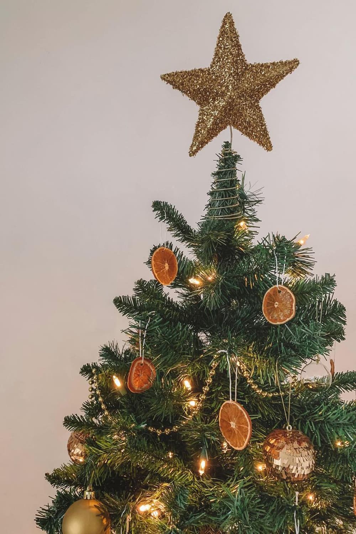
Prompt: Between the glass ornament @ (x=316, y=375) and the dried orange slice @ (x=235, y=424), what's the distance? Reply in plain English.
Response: Measured point to point, the glass ornament @ (x=316, y=375) and the dried orange slice @ (x=235, y=424) are 6.4 inches apart.

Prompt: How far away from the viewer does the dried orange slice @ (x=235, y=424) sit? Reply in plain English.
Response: The dried orange slice @ (x=235, y=424) has a depth from the camera of 27.4 inches.

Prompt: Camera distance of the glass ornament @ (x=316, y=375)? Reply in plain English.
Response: From where the picture was taken, the glass ornament @ (x=316, y=375) is about 31.2 inches away.

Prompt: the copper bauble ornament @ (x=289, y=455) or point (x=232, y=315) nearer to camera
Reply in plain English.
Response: Depth-wise, of the copper bauble ornament @ (x=289, y=455) and point (x=232, y=315), the nearer is the copper bauble ornament @ (x=289, y=455).

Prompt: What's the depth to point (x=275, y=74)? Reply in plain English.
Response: The distance between the lens and point (x=275, y=74) is 35.9 inches.

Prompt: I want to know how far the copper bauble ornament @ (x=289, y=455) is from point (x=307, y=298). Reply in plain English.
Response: Point (x=307, y=298) lies at a distance from the copper bauble ornament @ (x=289, y=455) of about 8.4 inches.

